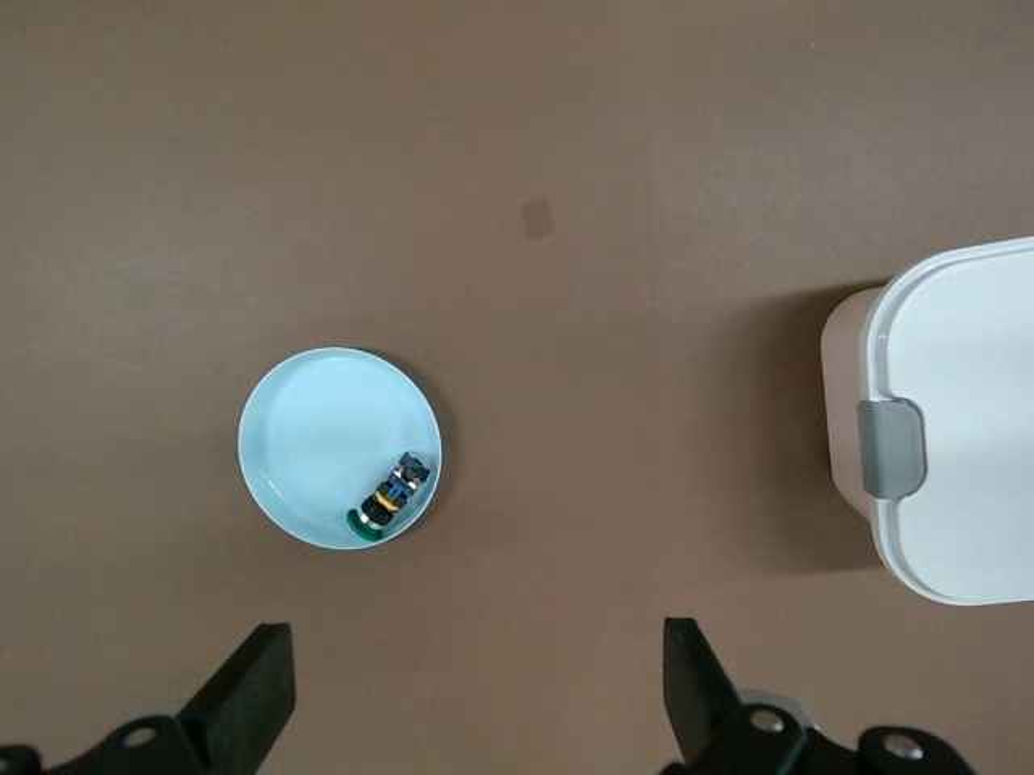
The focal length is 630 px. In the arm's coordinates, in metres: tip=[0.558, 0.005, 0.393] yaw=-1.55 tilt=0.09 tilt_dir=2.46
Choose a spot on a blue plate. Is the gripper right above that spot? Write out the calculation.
Blue plate: pixel (309, 436)
Where the gripper would land: (535, 395)
Offset right in the picture ≈ -0.208 m
Offset up in the picture ≈ -0.035 m
Picture right, in the arm's axes = (cos(yaw), sin(yaw)) = (cos(-1.55), sin(-1.55)) = (0.021, -1.000)
Picture up, in the arm's axes = (-sin(yaw), cos(yaw)) = (1.000, 0.021)
Move = offset right × picture right + offset up × picture up = -0.208 × (0.021, -1.000) + (-0.035) × (1.000, 0.021) = (-0.039, 0.207) m
Goal = tip + move = (0.558, 0.005) + (-0.039, 0.207) = (0.519, 0.212) m
Distance to move = √((-0.039)² + 0.207²) = 0.211 m
Lined up (within 0.02 m)? 0.211 ≥ 0.02, so no
